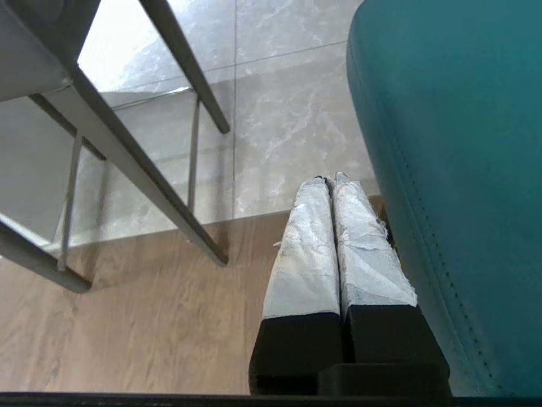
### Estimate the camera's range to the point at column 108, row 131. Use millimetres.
496 mm

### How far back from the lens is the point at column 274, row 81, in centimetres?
114.5 cm

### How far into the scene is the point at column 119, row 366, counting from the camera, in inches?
31.2 in

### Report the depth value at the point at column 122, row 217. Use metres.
0.996 m

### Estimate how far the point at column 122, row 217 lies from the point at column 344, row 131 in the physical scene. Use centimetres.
63.2 cm

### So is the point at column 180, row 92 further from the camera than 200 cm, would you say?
no

